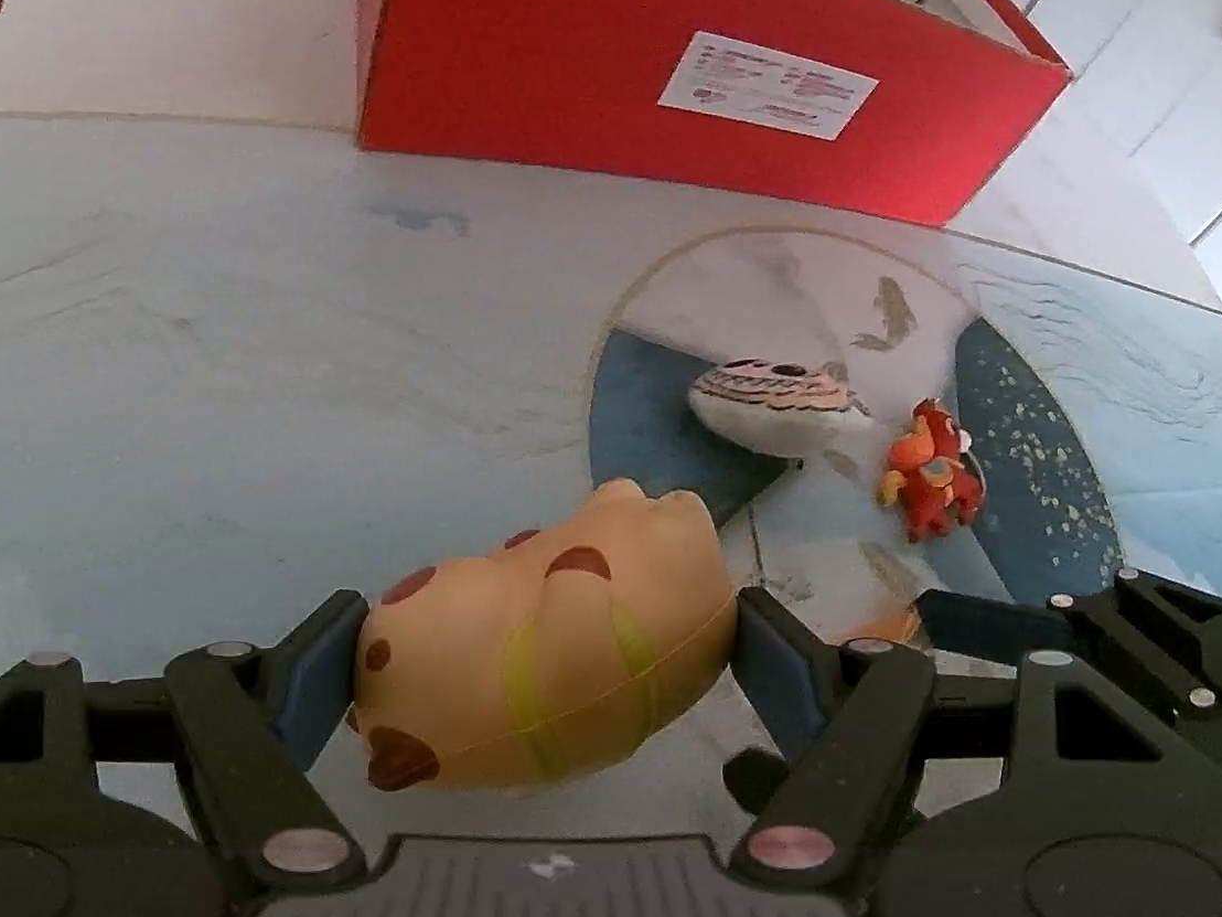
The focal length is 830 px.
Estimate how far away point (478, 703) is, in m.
0.124
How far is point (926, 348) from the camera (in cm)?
31.4
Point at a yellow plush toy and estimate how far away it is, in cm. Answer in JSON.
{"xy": [531, 662], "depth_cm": 12.6}
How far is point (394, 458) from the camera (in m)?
0.220
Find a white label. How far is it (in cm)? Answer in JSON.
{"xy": [732, 78], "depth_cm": 26.9}
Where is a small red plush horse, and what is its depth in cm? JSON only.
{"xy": [941, 492], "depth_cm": 25.4}
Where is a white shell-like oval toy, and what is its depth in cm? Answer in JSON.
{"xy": [769, 407], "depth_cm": 22.6}
